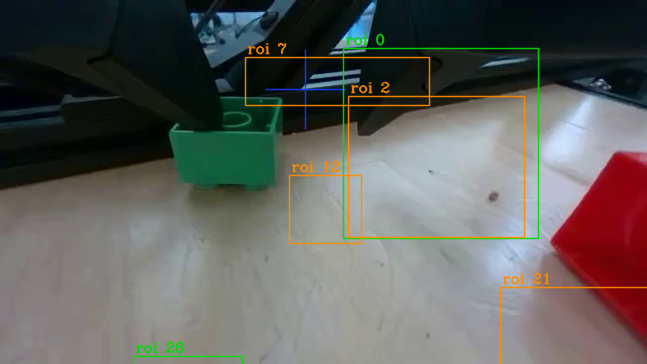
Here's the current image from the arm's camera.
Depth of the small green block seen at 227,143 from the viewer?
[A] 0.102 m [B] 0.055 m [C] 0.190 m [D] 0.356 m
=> [A] 0.102 m
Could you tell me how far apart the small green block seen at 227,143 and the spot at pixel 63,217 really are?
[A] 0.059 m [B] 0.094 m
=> [A] 0.059 m
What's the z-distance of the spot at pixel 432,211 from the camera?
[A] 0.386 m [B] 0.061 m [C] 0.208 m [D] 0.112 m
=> [D] 0.112 m
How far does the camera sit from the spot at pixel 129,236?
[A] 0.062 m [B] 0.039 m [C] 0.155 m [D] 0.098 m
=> [D] 0.098 m
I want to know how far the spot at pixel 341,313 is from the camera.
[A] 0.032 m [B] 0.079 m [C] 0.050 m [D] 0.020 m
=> [B] 0.079 m
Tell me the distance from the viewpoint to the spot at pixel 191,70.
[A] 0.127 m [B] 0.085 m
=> [B] 0.085 m
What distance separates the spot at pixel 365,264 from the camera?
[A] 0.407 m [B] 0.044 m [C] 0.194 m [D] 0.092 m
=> [D] 0.092 m
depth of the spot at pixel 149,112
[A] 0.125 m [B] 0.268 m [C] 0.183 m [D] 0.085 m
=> [A] 0.125 m
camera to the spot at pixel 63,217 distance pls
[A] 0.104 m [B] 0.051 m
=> [A] 0.104 m
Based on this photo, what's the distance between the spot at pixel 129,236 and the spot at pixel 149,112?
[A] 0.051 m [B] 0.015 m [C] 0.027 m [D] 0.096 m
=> [A] 0.051 m
